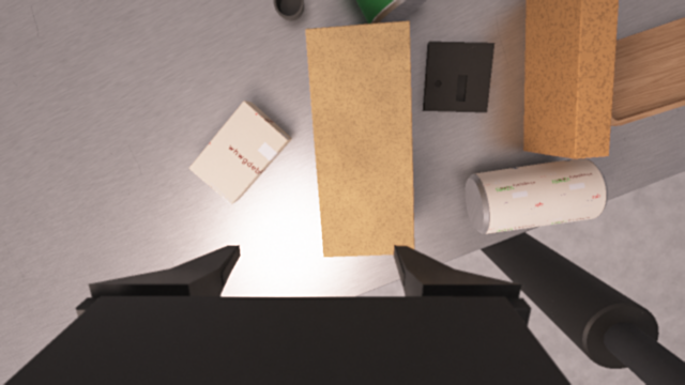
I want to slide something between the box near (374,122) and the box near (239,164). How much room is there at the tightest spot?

around 3.5cm

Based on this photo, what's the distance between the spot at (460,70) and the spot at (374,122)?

around 13.5cm

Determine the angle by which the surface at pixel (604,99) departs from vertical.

around 90 deg

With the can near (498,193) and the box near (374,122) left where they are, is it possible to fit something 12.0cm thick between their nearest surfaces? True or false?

false

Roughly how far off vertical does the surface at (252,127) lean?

around 90 deg

